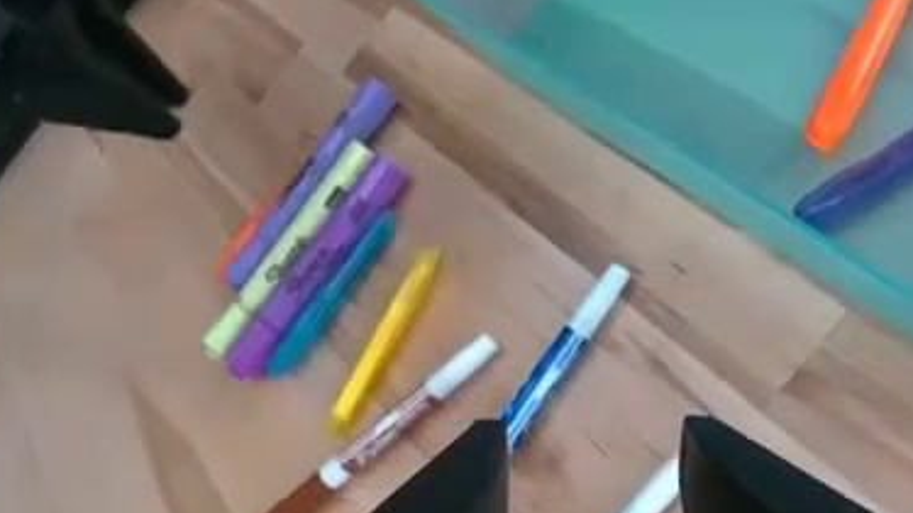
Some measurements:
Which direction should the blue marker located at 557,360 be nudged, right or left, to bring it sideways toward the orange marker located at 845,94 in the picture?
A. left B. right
B. right
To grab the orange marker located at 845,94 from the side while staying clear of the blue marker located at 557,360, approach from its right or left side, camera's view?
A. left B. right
B. right
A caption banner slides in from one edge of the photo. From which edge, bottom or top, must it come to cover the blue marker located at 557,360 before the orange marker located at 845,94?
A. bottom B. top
A. bottom
